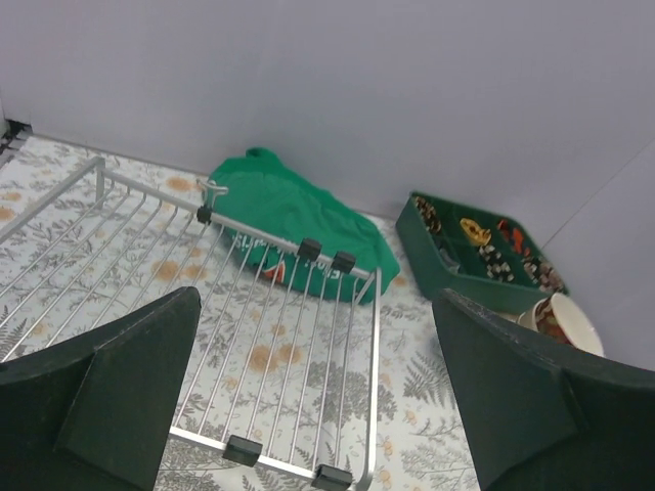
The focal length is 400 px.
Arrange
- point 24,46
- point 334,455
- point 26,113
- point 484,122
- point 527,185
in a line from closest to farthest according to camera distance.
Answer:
point 334,455 < point 24,46 < point 26,113 < point 484,122 < point 527,185

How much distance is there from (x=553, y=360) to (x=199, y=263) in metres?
0.548

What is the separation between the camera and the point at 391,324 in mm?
641

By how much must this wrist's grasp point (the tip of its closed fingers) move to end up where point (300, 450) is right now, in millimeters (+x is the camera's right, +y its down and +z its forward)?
(-20, 207, 296)

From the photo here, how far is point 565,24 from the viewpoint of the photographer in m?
0.649

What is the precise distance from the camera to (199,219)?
1.863ft

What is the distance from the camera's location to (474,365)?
0.372 feet

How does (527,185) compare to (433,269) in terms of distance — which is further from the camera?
(527,185)

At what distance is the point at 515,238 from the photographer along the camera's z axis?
2.913 feet

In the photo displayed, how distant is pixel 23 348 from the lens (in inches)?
16.26

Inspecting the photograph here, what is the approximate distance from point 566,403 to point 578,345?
0.640 metres

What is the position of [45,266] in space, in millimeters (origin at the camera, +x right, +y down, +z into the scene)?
(-336, 21, 488)

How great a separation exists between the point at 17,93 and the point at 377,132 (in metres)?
0.597

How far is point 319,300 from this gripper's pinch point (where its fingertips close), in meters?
0.446

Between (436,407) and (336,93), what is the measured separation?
20.60 inches

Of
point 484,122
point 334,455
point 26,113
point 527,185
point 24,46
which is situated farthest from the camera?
point 527,185

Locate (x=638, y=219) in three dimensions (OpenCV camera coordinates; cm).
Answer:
(67.3, -6.3, 83.8)

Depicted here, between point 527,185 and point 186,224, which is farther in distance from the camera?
point 527,185

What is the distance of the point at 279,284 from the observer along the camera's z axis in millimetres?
611

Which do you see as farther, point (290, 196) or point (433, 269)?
point (433, 269)

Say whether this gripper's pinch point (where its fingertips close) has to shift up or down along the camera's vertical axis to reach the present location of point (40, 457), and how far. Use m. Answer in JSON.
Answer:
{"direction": "down", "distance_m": 0.017}

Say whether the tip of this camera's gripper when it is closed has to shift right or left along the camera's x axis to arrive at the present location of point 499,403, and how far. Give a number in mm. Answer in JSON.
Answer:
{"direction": "right", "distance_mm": 46}

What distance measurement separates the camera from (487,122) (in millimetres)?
762

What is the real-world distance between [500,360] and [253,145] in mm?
696

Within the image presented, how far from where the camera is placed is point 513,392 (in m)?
0.091

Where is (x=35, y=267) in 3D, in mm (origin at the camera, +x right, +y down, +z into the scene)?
(-345, 22, 481)

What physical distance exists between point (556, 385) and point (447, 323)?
0.062 meters
